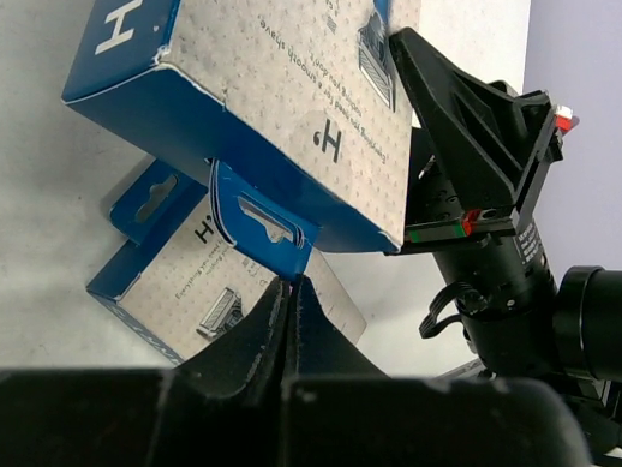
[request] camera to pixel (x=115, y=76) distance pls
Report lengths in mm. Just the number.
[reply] 104
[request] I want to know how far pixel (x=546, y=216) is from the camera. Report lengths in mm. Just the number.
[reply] 756
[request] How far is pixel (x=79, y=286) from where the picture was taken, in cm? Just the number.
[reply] 24.0
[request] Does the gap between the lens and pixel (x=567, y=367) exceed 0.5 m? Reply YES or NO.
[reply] NO
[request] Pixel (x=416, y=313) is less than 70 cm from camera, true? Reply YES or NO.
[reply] YES
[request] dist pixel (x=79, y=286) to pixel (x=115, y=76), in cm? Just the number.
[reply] 16.8
